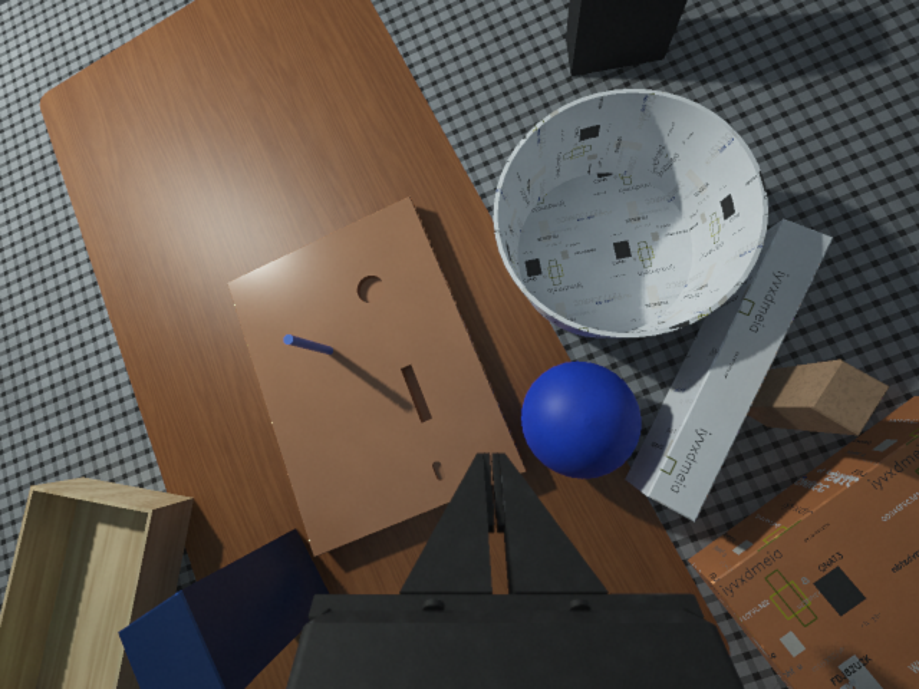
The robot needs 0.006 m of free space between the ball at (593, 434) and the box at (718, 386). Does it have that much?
Yes
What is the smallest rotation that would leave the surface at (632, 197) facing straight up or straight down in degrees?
About 0 deg
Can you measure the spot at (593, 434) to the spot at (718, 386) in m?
About 0.072 m
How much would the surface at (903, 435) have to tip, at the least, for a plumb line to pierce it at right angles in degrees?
About 88 deg
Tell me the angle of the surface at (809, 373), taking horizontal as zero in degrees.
About 90 deg
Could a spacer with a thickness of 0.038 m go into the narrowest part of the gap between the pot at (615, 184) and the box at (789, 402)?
Yes
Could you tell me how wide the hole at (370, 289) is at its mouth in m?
About 0.020 m
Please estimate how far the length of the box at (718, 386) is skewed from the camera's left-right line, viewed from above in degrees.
About 62 deg
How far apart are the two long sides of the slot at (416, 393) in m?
About 0.008 m
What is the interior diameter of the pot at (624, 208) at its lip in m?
About 0.132 m
